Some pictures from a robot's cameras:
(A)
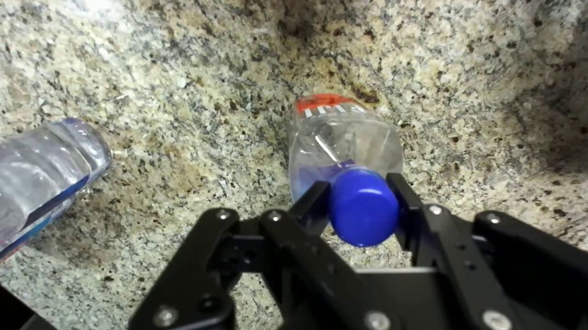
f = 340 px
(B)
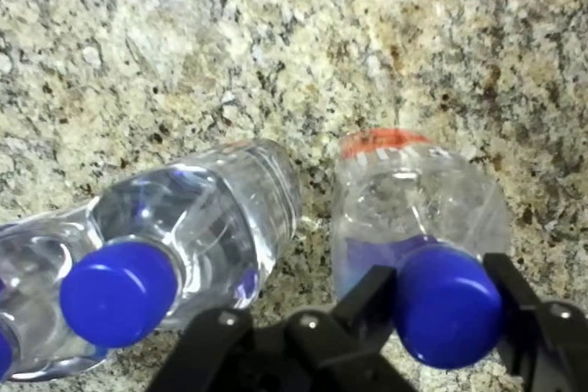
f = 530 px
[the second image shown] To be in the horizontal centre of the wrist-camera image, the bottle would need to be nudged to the left.
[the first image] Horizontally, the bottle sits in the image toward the left.
